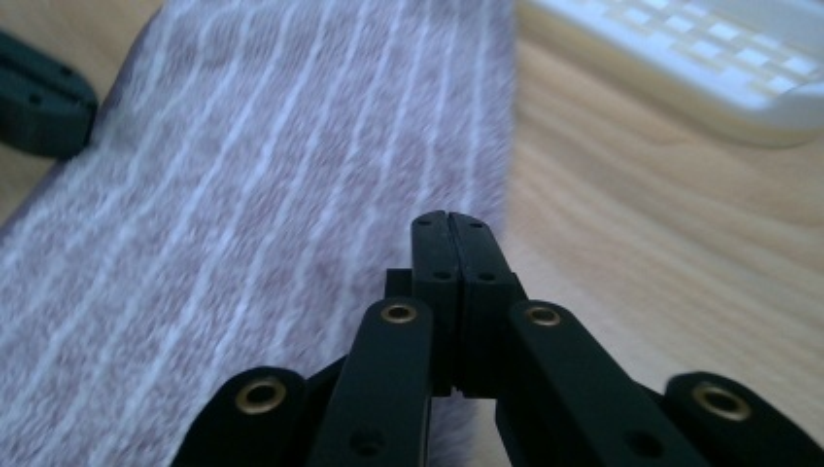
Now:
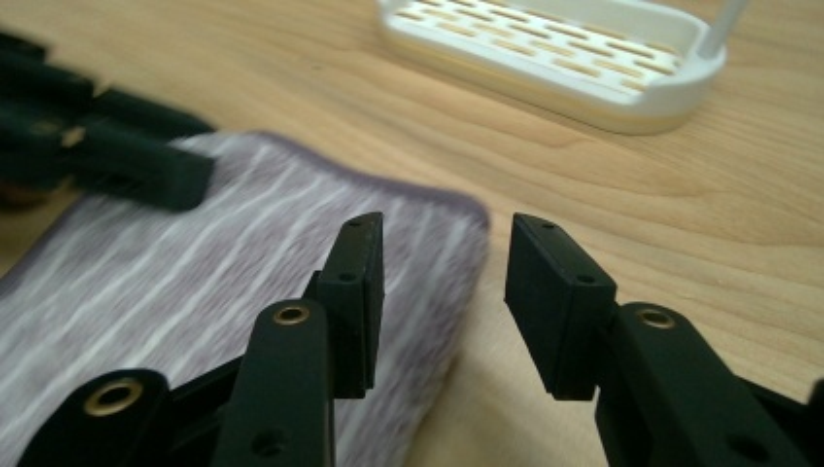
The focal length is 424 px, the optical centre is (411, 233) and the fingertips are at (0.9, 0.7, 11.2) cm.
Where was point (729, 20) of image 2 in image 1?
out of view
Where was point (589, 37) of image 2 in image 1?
[716, 25]
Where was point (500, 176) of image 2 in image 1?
[592, 163]
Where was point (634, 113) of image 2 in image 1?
[756, 121]
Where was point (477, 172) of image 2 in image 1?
[567, 154]
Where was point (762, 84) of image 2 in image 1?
out of view
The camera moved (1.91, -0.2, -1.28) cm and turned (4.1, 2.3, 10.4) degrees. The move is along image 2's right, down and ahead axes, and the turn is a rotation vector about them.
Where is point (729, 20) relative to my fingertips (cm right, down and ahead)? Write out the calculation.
In image 1: out of view, so can't triangulate
Depth by eye ≈ 15.7 cm
Right of the camera ≈ 11.9 cm
Down from the camera ≈ -8.0 cm
Offset = (right, down, depth) - fingertips = (11.9, -8.0, 15.7) - (0.9, 0.7, 11.2) = (11.0, -8.7, 4.5) cm
Between the fingers? no
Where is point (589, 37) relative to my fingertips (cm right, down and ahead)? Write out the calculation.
In image 1: (716, 25)
Lens distortion: small
Corrected for the turn = (716, 25) rotated by (-4.1, -2.3, -10.4) degrees = (644, 20)
Shift in x = 644 - 589 = 55 px
Pixels from centre = 644 - 411 = 233 px
Depth = (focal length * move right - pixels from centre * move ahead) / shift = (424 * 1.91 - 233 * (-1.28)) / 55 = (809.84 - (-298.24)) / 55 = 1108.08 / 55 = 20.1 cm
Right of the camera = (x - centre x) * depth / focal length = (589 - 411) * 20.1 / 424 = 8.4 cm
Down from the camera = (y - centre y) * depth / focal length = (37 - 233) * 20.1 / 424 = -9.3 cm
Offset = (right, down, depth) - fingertips = (8.4, -9.3, 20.1) - (0.9, 0.7, 11.2) = (7.5, -10.0, 8.9) cm
Between the fingers? no
